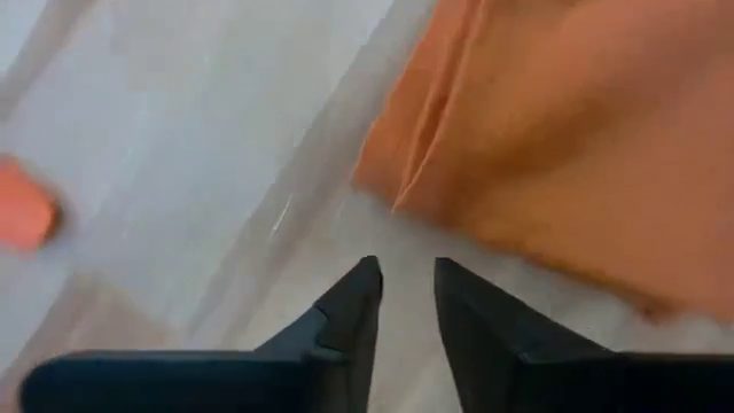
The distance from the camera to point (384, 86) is 12.9 cm.
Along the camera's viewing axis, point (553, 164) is 13.5 cm out.
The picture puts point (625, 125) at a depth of 13.4 cm.
